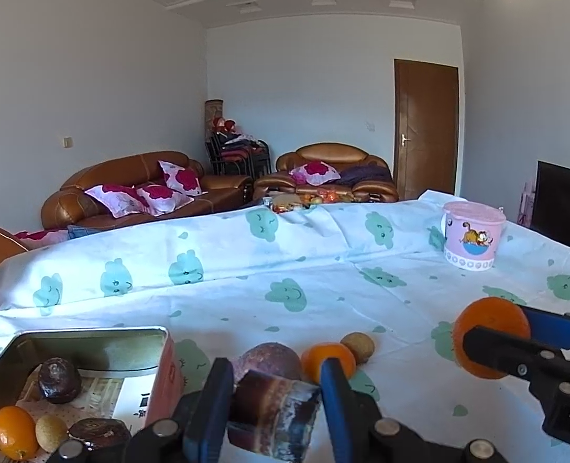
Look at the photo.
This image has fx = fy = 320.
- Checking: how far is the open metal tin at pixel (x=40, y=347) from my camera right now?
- 20.1 cm.
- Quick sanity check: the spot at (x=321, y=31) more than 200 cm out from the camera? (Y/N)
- Y.
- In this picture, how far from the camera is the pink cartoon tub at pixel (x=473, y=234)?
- 40.1 cm.
